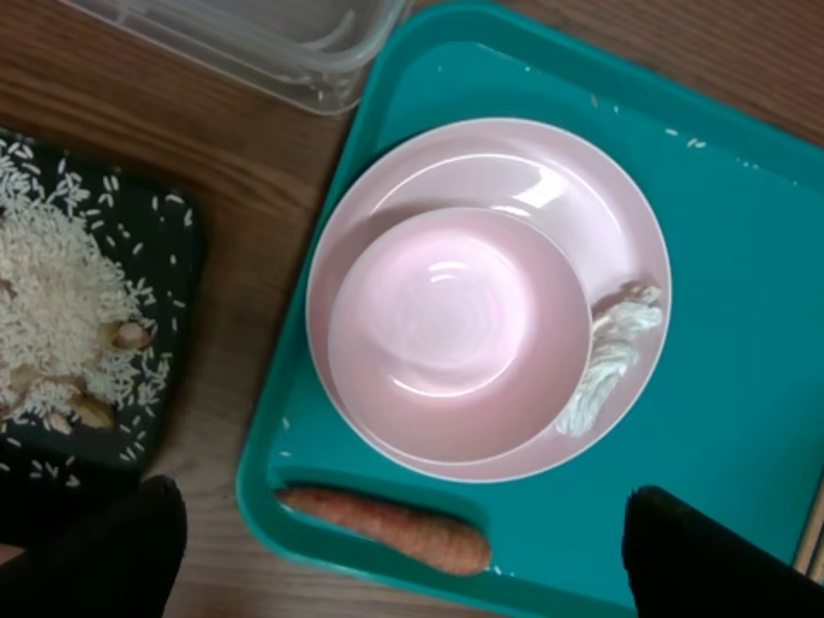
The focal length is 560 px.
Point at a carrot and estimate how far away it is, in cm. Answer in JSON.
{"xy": [430, 538], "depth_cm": 30.3}
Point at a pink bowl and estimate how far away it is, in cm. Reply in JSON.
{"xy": [460, 325], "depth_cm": 29.3}
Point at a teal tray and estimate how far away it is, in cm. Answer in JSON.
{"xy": [788, 225], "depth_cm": 30.8}
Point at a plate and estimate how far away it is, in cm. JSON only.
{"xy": [514, 165], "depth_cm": 27.5}
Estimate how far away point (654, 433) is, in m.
0.326
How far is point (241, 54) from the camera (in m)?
0.261
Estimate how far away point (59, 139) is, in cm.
26.3
